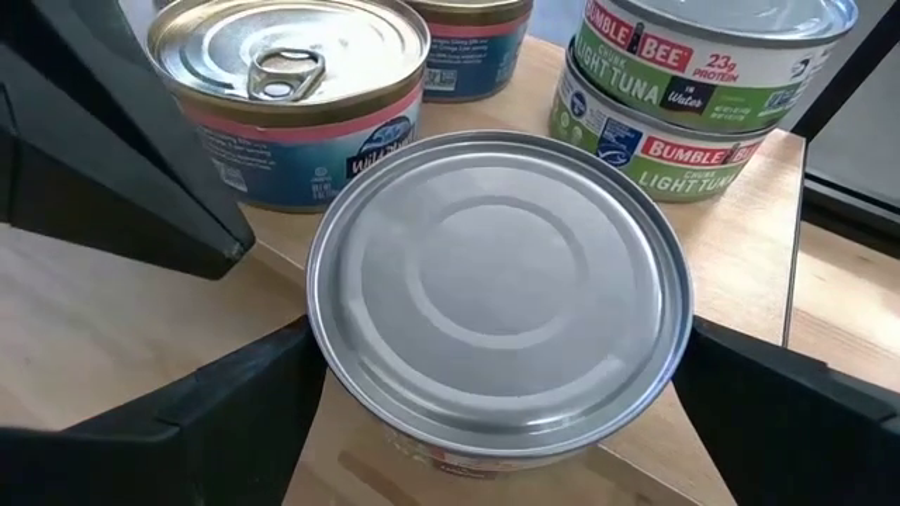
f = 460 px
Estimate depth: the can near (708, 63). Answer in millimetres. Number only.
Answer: 130
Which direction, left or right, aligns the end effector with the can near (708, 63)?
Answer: right
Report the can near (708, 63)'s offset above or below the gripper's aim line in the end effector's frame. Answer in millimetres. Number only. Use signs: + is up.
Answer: 61
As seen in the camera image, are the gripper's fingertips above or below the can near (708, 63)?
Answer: below
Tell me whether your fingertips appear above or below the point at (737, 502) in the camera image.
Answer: above
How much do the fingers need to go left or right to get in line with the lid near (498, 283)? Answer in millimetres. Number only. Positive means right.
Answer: -2
